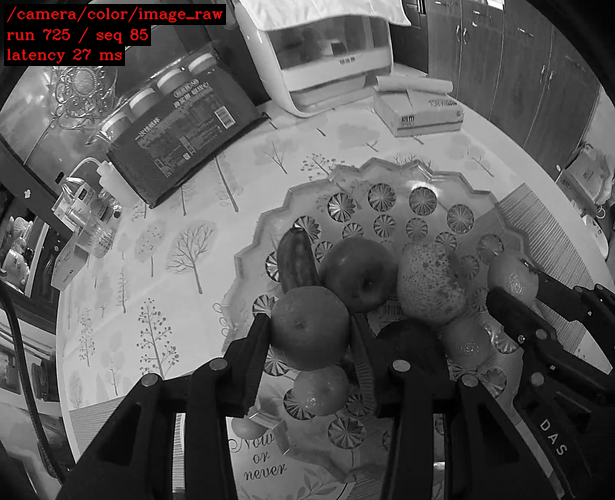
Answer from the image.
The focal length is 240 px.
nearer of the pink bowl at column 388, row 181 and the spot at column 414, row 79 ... pink bowl at column 388, row 181
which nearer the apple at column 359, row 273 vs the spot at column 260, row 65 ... apple at column 359, row 273
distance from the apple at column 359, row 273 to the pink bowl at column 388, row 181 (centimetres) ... 10.7
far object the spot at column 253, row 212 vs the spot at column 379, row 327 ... spot at column 253, row 212
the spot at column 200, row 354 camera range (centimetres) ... 24.2
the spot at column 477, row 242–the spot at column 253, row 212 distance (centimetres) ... 27.5
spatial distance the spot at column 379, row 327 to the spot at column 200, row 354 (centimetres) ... 20.0
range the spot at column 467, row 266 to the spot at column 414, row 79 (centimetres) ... 30.1
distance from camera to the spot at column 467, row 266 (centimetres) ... 19.2
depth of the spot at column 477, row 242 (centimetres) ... 18.5
